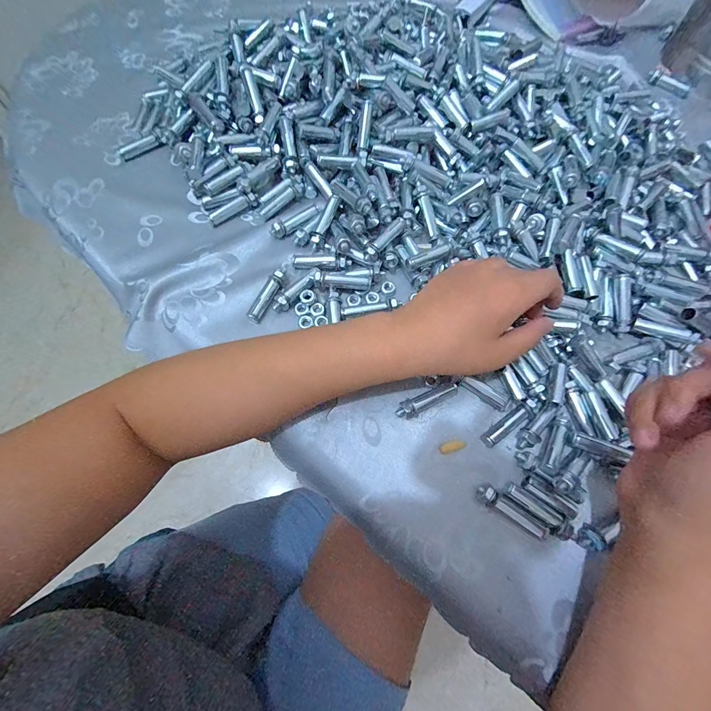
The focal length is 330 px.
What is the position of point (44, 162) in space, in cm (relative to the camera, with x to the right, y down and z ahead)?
(-33.7, -20.9, 35.7)

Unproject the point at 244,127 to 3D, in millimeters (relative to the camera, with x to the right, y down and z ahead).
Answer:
(-114, -236, 341)

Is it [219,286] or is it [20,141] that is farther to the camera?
[20,141]

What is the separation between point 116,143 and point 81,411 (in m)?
0.313

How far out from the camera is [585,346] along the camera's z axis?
0.938 feet

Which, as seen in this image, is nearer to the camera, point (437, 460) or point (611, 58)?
point (437, 460)

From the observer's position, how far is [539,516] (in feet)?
0.796

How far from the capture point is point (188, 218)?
1.086 ft

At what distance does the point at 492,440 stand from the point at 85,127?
531 millimetres

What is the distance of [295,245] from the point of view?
1.058ft

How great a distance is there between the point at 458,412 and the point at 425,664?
96.8 cm

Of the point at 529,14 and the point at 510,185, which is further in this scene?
the point at 529,14

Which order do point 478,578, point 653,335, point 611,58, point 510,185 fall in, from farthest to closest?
1. point 611,58
2. point 510,185
3. point 653,335
4. point 478,578

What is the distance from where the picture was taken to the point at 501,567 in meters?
0.236

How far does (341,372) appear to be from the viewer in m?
0.221

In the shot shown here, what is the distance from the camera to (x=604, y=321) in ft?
0.969

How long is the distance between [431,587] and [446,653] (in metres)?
0.875

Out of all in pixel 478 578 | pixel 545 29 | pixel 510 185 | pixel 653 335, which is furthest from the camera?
pixel 545 29

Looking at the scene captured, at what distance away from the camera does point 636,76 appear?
1.384 ft

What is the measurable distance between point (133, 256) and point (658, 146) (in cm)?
55.9

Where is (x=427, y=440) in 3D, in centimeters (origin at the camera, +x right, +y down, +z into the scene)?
(5.8, 6.7, 26.3)

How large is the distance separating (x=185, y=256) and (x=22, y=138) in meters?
0.262

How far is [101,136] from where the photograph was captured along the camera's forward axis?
365 mm
